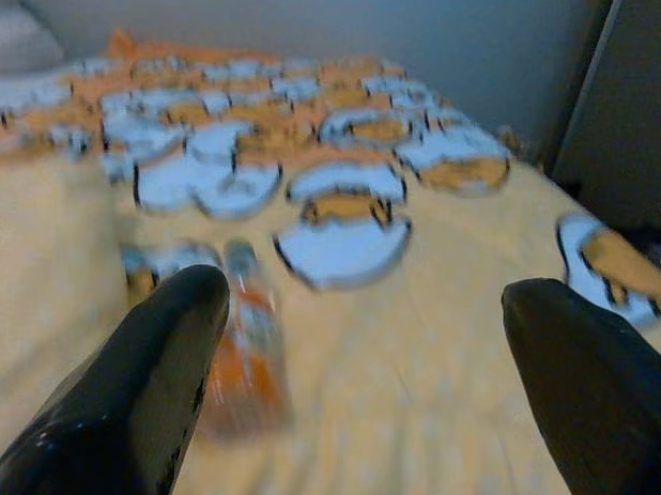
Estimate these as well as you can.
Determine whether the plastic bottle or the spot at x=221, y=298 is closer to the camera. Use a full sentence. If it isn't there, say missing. Comparing the plastic bottle and the spot at x=221, y=298, the smaller distance from the camera belongs to the spot at x=221, y=298.
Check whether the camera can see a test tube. No.
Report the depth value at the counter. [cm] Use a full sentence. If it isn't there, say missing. missing
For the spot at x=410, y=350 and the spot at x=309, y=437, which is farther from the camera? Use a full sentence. Between the spot at x=410, y=350 and the spot at x=309, y=437, the more distant from the lens is the spot at x=410, y=350.
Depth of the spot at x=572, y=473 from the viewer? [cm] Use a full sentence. Looking through the camera, the spot at x=572, y=473 is about 7.6 centimeters away.
